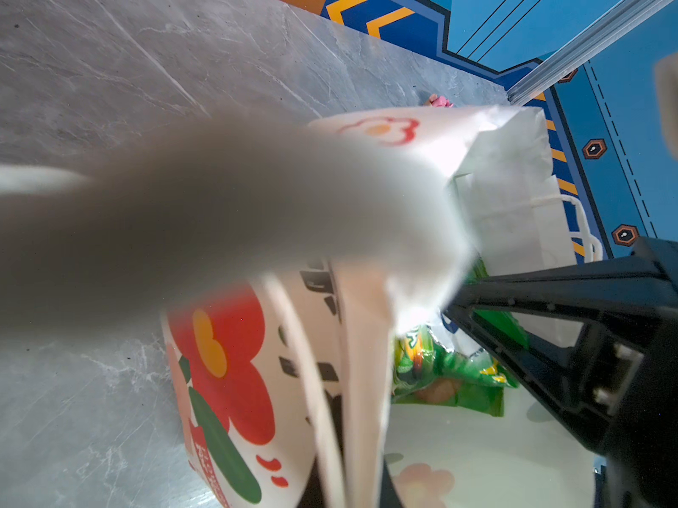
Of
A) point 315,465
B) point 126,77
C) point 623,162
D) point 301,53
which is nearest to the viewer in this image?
point 315,465

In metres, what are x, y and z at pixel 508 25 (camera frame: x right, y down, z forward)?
(0.353, -0.445, 0.569)

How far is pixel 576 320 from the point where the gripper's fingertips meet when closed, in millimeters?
92

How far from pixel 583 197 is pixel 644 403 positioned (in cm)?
76.4

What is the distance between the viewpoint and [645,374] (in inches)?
3.67

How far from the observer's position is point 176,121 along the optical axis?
0.330 metres

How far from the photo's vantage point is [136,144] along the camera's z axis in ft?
1.003

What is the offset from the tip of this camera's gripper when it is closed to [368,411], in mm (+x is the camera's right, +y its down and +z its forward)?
(4, -12, -22)

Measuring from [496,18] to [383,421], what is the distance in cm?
74.5

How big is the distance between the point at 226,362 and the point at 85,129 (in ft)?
0.956

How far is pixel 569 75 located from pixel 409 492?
2.983ft

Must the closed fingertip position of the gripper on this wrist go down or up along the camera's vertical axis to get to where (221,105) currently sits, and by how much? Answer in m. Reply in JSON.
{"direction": "up", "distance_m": 0.222}

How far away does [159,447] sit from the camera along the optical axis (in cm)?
26.0

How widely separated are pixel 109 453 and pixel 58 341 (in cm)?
9.6

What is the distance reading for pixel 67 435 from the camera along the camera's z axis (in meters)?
0.237

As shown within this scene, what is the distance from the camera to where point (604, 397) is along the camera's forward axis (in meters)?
0.108

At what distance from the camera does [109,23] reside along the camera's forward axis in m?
0.321

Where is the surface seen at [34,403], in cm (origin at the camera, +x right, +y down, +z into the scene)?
(-23.6, 10.9, 23.3)

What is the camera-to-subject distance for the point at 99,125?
0.968 ft

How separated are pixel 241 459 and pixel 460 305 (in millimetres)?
137

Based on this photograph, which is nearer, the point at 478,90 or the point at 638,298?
the point at 638,298

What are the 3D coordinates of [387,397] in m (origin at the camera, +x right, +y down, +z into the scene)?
(0.012, 0.034, 0.073)

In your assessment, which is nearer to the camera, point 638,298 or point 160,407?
point 638,298

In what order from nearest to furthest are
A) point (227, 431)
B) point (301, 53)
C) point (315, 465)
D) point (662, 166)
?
point (315, 465), point (227, 431), point (301, 53), point (662, 166)

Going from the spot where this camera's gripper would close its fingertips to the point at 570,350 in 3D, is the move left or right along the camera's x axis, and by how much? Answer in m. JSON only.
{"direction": "right", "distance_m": 0.106}

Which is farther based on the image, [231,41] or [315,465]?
[231,41]

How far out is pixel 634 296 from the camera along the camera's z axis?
0.095 meters
